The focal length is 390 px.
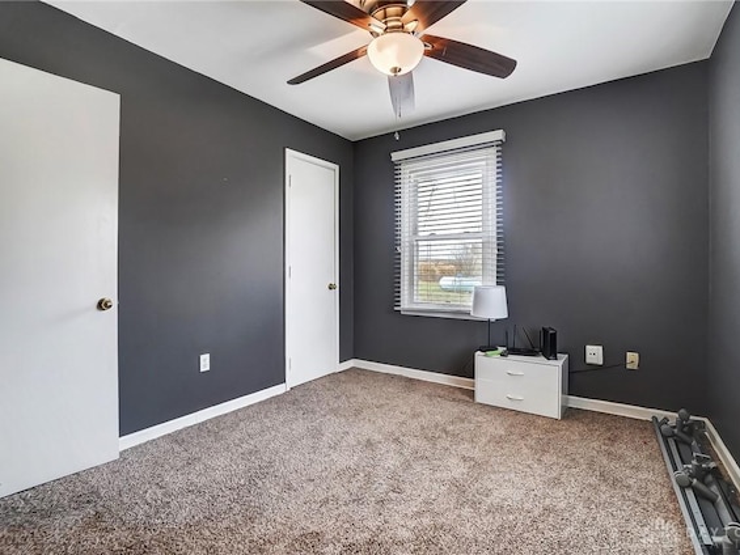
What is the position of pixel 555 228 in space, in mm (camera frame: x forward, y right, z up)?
(3038, 1449, 383)

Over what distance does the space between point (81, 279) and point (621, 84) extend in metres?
3.65

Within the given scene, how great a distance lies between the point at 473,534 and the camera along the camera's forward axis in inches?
59.7

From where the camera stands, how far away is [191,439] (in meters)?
2.40

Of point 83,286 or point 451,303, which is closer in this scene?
point 83,286

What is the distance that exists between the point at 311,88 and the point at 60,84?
155cm

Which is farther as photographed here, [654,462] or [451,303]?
[451,303]

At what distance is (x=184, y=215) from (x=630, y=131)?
315 cm

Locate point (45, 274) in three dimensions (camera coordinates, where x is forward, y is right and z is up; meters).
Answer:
(1.88, -1.59, 0.02)

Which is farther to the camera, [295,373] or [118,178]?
[295,373]

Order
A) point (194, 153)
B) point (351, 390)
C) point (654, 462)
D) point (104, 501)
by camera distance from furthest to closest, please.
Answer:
point (351, 390), point (194, 153), point (654, 462), point (104, 501)

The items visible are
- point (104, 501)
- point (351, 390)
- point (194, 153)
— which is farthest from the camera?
point (351, 390)

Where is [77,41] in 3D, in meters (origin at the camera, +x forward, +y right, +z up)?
(2.10, -1.59, 1.29)

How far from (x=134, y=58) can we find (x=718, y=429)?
13.4 feet

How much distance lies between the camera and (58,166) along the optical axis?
1.93 m

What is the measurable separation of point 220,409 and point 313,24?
8.46 feet

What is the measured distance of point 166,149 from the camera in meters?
2.51

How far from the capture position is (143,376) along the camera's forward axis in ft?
7.76

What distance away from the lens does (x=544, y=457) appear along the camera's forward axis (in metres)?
2.15

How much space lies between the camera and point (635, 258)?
108 inches

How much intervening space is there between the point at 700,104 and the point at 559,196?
0.96 meters

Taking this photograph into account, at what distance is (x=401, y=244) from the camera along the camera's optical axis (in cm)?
382

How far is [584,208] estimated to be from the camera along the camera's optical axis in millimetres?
2921
